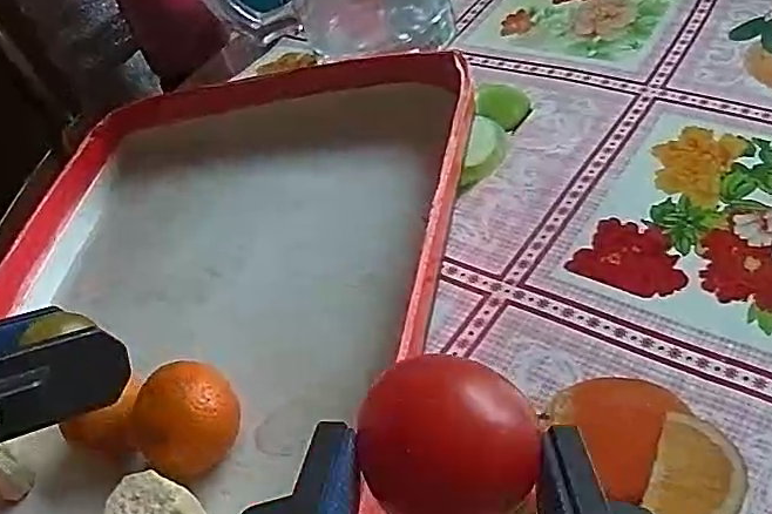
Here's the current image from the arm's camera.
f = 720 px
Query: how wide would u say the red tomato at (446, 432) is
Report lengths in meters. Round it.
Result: Close to 0.03 m.
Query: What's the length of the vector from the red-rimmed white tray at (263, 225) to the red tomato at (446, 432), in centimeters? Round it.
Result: 21 cm
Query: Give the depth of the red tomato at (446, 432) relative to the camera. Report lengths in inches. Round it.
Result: I'd estimate 4 in.
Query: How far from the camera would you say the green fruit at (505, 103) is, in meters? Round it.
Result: Depth: 0.32 m.
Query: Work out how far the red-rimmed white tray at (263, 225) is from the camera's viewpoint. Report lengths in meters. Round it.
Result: Approximately 0.30 m.
